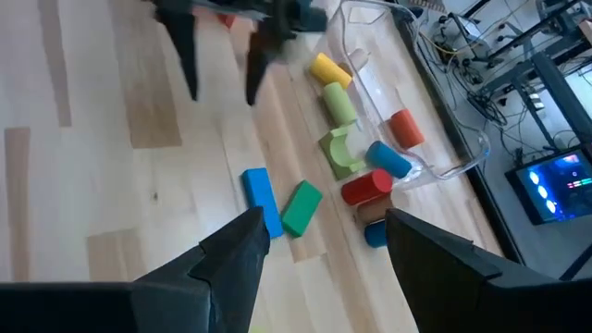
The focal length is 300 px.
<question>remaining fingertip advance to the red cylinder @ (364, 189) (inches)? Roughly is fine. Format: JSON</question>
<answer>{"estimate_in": 9}</answer>
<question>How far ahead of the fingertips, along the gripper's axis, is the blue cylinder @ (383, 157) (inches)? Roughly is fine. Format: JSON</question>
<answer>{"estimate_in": 12}</answer>
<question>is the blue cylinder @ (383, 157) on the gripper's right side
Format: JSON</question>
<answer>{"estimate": true}</answer>
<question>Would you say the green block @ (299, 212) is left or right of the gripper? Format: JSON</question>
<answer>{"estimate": "left"}</answer>
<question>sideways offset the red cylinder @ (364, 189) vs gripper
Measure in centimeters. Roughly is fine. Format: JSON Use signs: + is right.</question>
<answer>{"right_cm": 7}</answer>
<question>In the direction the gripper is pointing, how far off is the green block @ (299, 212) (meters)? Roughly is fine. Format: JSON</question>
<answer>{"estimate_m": 0.19}</answer>
